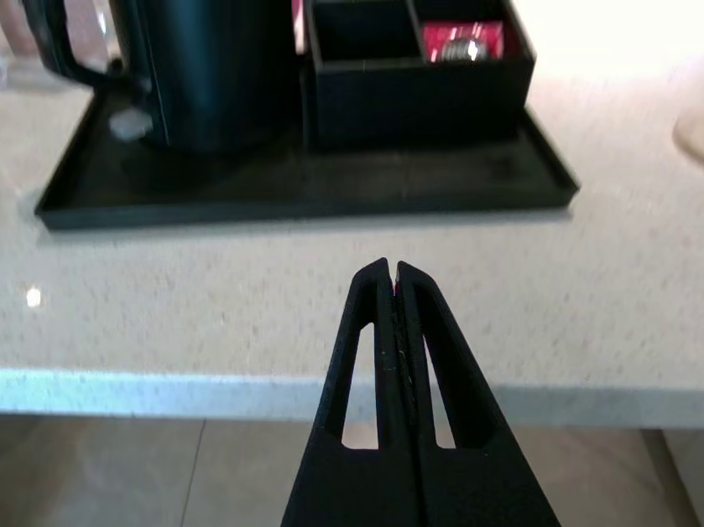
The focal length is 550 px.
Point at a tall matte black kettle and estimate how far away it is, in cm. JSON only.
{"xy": [208, 49], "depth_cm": 36.1}
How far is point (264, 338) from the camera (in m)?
0.30
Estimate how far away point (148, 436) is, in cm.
129.0
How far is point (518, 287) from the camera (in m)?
0.33
